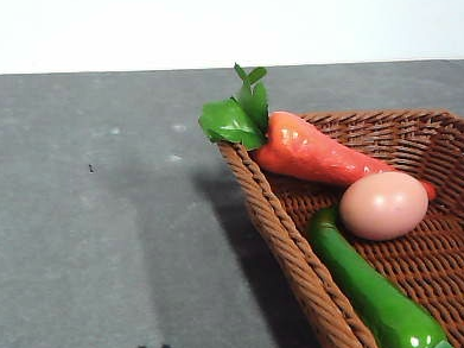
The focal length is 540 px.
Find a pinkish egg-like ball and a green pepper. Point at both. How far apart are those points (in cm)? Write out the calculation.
Pinkish egg-like ball: pixel (385, 206), depth ≈ 34.1 cm
Green pepper: pixel (408, 334), depth ≈ 24.9 cm
Difference across the image ≈ 6.9 cm
Depth difference = 34.1 − 24.9 = 9.2 cm
Total distance = √(difference across the image² + depth difference²) = √(6.9² + 9.2²) = 11.5 cm
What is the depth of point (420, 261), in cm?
34.7
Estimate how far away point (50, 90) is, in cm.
67.5
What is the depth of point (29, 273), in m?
0.358
